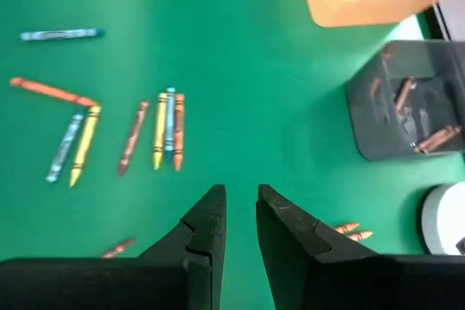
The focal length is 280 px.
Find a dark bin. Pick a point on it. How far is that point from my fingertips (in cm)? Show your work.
Where the fingertips would meet: at (247, 200), depth ≈ 10.9 cm
Dark bin: at (419, 99), depth ≈ 41.4 cm
Ahead = object depth - fingertip depth = 41.4 - 10.9 = 30.5 cm
Right of the fingertips ≈ 28.8 cm
Down from the fingertips ≈ -9.8 cm
Straight-line distance = sqrt(ahead^2 + right^2 + down^2) = sqrt(30.5^2 + 28.8^2 + (-9.8)^2) = 43.1 cm
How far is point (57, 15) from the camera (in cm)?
33.7
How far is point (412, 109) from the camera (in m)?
0.41
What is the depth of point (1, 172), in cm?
28.7
